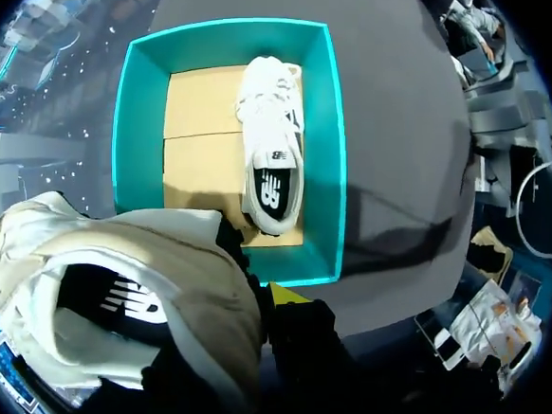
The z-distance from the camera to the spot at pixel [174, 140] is 322 mm.
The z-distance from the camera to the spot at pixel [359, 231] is 393 mm.
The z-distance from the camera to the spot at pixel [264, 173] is 301 mm.
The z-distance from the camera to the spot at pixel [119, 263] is 68 mm.
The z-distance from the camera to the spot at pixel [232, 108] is 325 mm.
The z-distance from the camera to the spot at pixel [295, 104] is 276 mm.
